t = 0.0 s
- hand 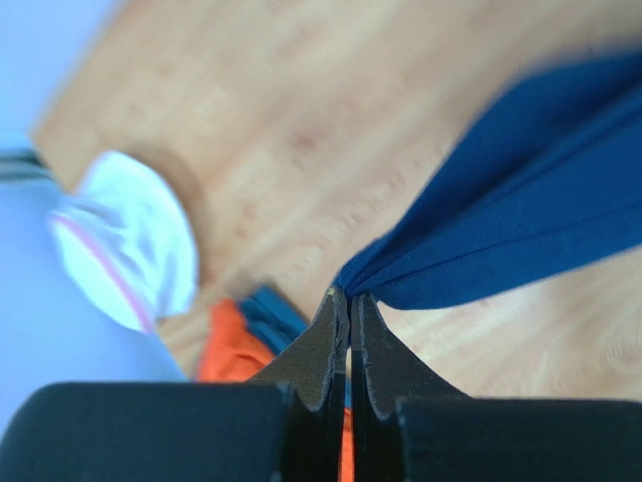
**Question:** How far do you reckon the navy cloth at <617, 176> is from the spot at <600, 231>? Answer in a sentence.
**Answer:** The spot at <600, 231> lies at a distance from the navy cloth at <617, 176> of about 0.040 m.

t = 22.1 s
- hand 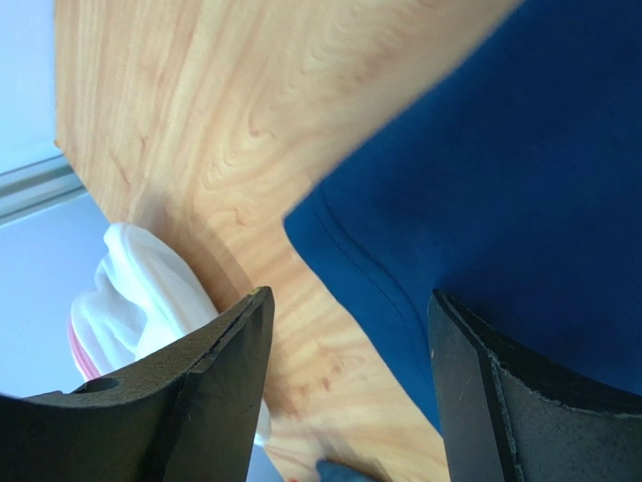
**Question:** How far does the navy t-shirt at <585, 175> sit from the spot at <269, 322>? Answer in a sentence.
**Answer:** Taking depth into account, the spot at <269, 322> and the navy t-shirt at <585, 175> are 0.095 m apart.

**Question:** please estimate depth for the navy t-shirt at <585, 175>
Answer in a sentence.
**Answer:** The range from the camera to the navy t-shirt at <585, 175> is 0.102 m.

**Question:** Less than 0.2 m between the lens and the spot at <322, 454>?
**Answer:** no

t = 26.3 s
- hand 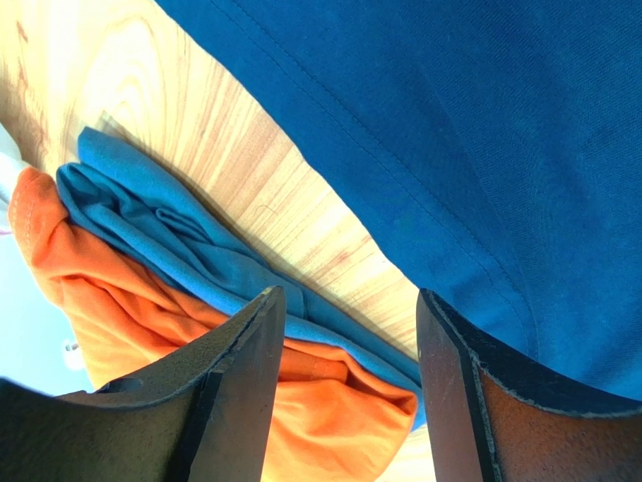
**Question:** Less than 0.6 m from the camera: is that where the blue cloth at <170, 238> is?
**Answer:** yes

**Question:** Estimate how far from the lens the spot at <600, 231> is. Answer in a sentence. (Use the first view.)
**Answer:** By my estimate, the spot at <600, 231> is 0.301 m from the camera.

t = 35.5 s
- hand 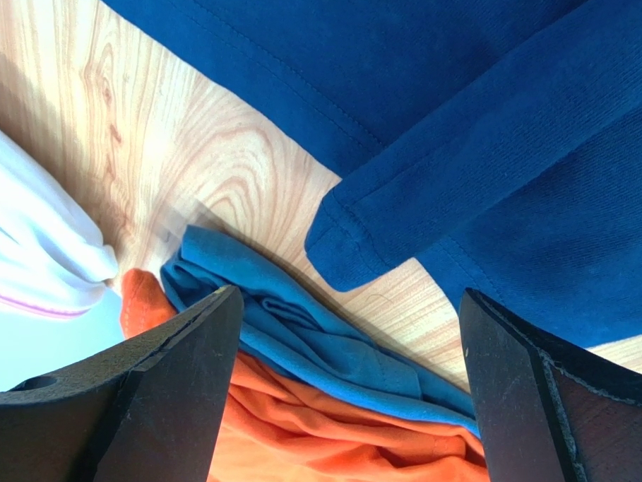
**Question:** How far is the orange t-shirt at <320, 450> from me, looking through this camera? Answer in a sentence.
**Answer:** In this image, the depth of the orange t-shirt at <320, 450> is roughly 0.227 m.

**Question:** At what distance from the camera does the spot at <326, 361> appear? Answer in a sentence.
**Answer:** The distance between the lens and the spot at <326, 361> is 0.224 m.

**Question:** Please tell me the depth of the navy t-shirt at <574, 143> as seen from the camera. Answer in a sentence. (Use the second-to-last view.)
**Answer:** The distance between the camera and the navy t-shirt at <574, 143> comes out to 0.129 m.

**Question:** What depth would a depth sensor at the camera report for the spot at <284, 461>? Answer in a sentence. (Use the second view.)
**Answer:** From where the picture was taken, the spot at <284, 461> is about 0.369 m away.

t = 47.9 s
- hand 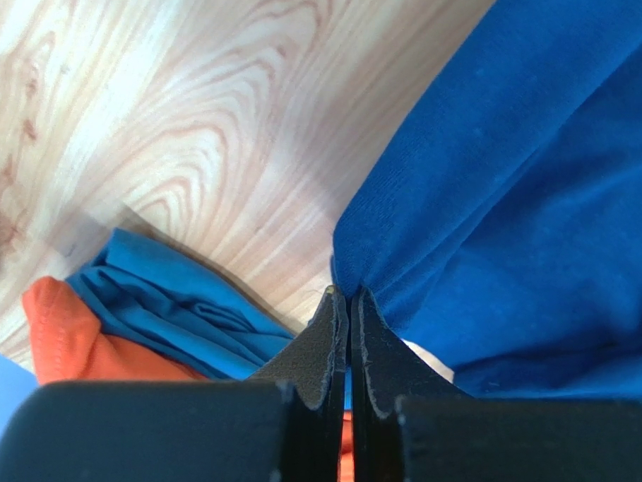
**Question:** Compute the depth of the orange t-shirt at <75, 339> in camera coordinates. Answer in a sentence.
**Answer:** The orange t-shirt at <75, 339> lies at roughly 0.203 m from the camera.

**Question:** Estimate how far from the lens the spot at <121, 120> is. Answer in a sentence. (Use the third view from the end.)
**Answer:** The spot at <121, 120> has a depth from the camera of 0.237 m.

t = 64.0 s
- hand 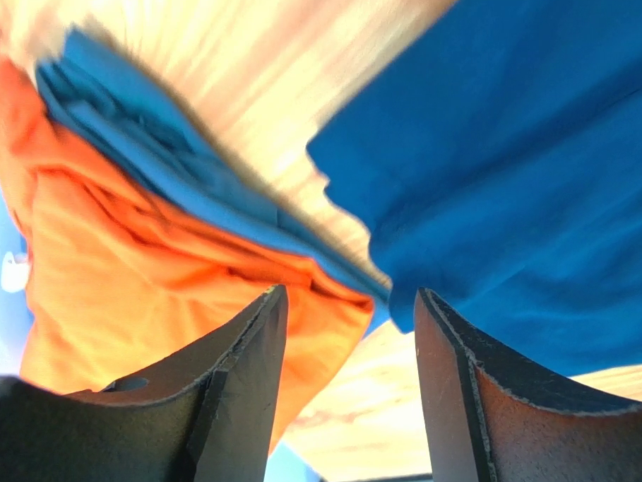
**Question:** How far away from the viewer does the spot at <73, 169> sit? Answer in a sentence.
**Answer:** The spot at <73, 169> is at a depth of 0.228 m.

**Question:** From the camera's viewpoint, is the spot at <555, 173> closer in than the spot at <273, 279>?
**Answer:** yes

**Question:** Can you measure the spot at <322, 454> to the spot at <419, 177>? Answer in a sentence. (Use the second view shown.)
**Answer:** The direct distance between the spot at <322, 454> and the spot at <419, 177> works out to 0.235 m.

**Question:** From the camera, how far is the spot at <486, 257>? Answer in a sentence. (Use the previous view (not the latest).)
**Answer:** In camera coordinates, the spot at <486, 257> has a depth of 0.197 m.

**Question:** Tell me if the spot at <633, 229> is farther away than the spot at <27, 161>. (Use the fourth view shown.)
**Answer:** no

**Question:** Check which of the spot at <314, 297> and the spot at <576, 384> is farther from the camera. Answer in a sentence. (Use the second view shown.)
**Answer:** For the spot at <314, 297> versus the spot at <576, 384>, the deeper object is the spot at <314, 297>.

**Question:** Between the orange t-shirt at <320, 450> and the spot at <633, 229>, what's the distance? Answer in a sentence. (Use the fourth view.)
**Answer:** Going straight from the orange t-shirt at <320, 450> to the spot at <633, 229> covers 0.173 m.

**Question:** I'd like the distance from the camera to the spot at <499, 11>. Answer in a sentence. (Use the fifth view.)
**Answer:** The spot at <499, 11> has a depth from the camera of 0.141 m.

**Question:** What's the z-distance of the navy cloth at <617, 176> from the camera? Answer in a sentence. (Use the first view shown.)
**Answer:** The distance between the lens and the navy cloth at <617, 176> is 0.286 m.

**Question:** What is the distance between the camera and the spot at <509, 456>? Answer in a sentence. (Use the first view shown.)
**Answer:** Measured from the camera, the spot at <509, 456> is 0.029 m away.

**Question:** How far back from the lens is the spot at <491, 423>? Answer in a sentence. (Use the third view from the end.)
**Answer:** The distance between the camera and the spot at <491, 423> comes out to 0.111 m.

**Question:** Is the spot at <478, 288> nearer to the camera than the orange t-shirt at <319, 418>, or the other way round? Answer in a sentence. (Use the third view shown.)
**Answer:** The nearer to the camera, of the orange t-shirt at <319, 418> and the spot at <478, 288>, is the spot at <478, 288>.

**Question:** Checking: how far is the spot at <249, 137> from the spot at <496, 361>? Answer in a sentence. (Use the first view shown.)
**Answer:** The vector from the spot at <249, 137> to the spot at <496, 361> has a length of 0.303 m.

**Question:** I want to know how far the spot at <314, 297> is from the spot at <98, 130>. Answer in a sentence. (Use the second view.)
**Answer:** The direct distance between the spot at <314, 297> and the spot at <98, 130> works out to 0.205 m.

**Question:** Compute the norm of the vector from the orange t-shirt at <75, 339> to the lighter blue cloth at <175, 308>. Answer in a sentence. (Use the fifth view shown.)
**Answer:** From the orange t-shirt at <75, 339> to the lighter blue cloth at <175, 308> it is 0.044 m.

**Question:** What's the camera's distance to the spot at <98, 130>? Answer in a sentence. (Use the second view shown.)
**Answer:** The picture puts the spot at <98, 130> at a depth of 0.319 m.

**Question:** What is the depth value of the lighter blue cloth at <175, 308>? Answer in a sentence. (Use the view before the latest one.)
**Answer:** Along the camera's viewing axis, the lighter blue cloth at <175, 308> is 0.229 m out.

